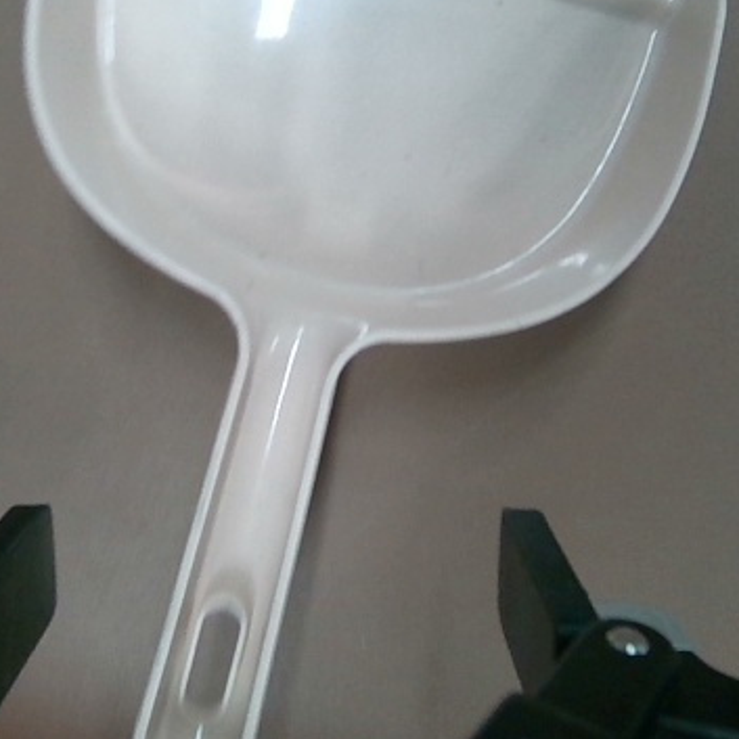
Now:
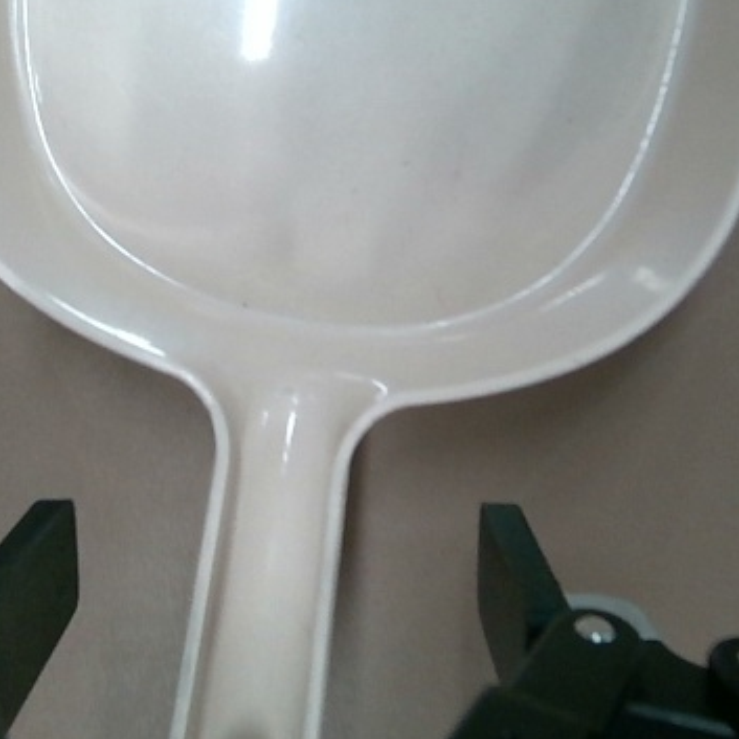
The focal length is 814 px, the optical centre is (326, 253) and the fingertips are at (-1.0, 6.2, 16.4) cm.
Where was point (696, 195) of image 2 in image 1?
[633, 209]
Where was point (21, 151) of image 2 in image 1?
[100, 108]
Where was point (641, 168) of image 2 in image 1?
[595, 186]
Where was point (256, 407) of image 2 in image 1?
[269, 334]
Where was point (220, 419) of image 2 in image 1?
[244, 337]
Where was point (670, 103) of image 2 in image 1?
[625, 136]
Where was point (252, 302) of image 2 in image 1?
[269, 255]
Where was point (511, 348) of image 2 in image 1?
[472, 311]
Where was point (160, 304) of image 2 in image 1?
[196, 246]
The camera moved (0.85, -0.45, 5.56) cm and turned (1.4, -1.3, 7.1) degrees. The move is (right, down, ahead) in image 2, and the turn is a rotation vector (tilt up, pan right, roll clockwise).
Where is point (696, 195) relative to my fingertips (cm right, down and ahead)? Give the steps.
In image 1: (633, 209)
Lens distortion: small
Without the rotation = (633, 209) rotated by (-1.4, 1.3, -7.1) degrees = (647, 190)
Shift in x = 647 - 696 = -49 px
Pixels from centre = 647 - 326 = 321 px
Depth = (focal length * move right - pixels from centre * move ahead) / shift = (814 * 0.85 - 321 * 5.56) / (-49) = (691.9 - 1784.76) / (-49) = -1092.86 / (-49) = 22.3 cm
Right of the camera = (x - centre x) * depth / focal length = (696 - 326) * 22.3 / 814 = 10.1 cm
Down from the camera = (y - centre y) * depth / focal length = (195 - 253) * 22.3 / 814 = -1.6 cm
Offset = (right, down, depth) - fingertips = (10.1, -1.6, 22.3) - (-1.0, 6.2, 16.4) = (11.1, -7.8, 5.9) cm
Would the fingertips close on that exact spot? no
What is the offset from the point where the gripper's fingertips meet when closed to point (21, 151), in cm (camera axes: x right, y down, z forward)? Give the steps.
In image 1: (100, 108)
Lens distortion: small
Without the rotation = (100, 108) rotated by (-1.4, 1.3, -7.1) degrees = (106, 157)
Shift in x = 106 - 21 = 85 px
Pixels from centre = 106 - 326 = -220 px
Depth = (focal length * move right - pixels from centre * move ahead) / shift = (814 * 0.85 - (-220) * 5.56) / 85 = (691.9 - (-1223.2)) / 85 = 1915.1 / 85 = 22.5 cm
Right of the camera = (x - centre x) * depth / focal length = (21 - 326) * 22.5 / 814 = -8.4 cm
Down from the camera = (y - centre y) * depth / focal length = (151 - 253) * 22.5 / 814 = -2.8 cm
Offset = (right, down, depth) - fingertips = (-8.4, -2.8, 22.5) - (-1.0, 6.2, 16.4) = (-7.4, -9.0, 6.1) cm
Would the fingertips close on that exact spot? no
